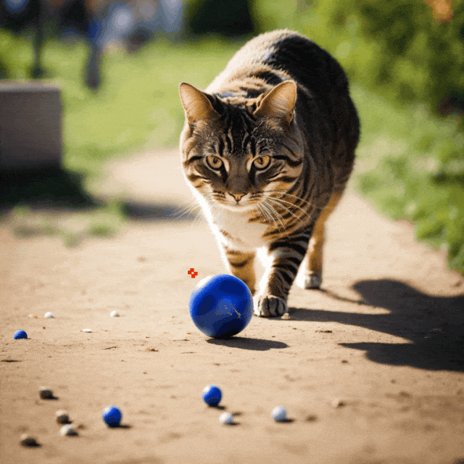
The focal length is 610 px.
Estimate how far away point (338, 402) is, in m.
2.64
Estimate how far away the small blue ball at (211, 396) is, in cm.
264.5
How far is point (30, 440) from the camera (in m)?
2.33
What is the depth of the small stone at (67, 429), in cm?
240.0
